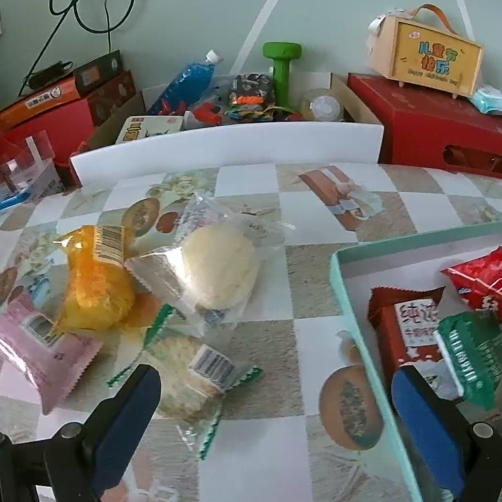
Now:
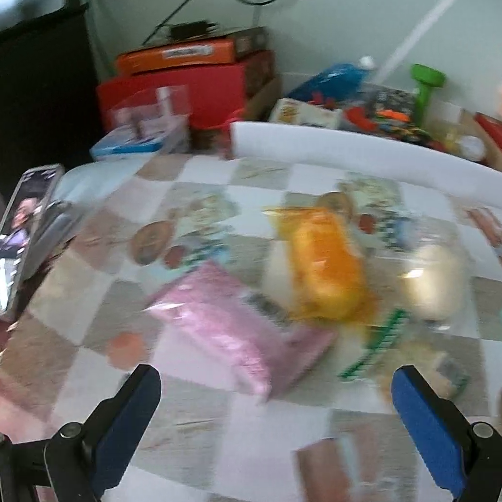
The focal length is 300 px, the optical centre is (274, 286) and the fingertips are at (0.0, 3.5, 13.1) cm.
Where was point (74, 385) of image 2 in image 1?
out of view
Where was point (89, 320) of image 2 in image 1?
out of view
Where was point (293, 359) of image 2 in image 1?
[63, 371]
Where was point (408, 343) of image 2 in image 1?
[163, 341]
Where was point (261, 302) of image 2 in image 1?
[36, 325]
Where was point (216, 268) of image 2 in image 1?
[19, 301]
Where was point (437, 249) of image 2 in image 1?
[199, 231]
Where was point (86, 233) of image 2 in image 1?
out of view
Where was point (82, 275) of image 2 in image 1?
out of view
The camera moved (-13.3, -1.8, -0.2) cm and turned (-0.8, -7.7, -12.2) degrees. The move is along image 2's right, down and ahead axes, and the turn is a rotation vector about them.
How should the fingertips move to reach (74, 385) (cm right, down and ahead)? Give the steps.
Match in image 1: out of view, so can't triangulate
Estimated depth ≈ 17.0 cm
Right of the camera ≈ -14.2 cm
Down from the camera ≈ 7.0 cm
From the fingertips = (right, down, depth) - fingertips = (-14.2, 7.0, 17.0) - (0.0, 3.5, 13.1) = (-14.2, 3.5, 3.9) cm
Between the fingers? no
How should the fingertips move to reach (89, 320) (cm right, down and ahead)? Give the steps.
Match in image 1: out of view, so can't triangulate
Estimated depth ≈ 20.1 cm
Right of the camera ≈ -14.4 cm
Down from the camera ≈ 2.7 cm
From the fingertips = (right, down, depth) - fingertips = (-14.4, 2.7, 20.1) - (0.0, 3.5, 13.1) = (-14.4, -0.8, 7.0) cm
Between the fingers? no
